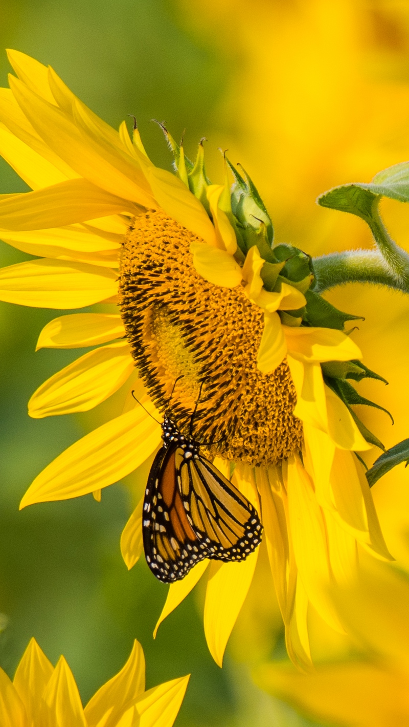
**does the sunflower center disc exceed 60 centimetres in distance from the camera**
no

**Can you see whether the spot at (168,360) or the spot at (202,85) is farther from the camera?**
the spot at (202,85)

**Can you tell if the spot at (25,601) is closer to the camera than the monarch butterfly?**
no

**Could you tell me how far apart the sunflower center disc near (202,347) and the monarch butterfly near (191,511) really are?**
7.5 centimetres

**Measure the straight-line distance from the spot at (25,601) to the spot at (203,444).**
15.7 centimetres

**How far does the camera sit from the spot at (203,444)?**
40.5 centimetres

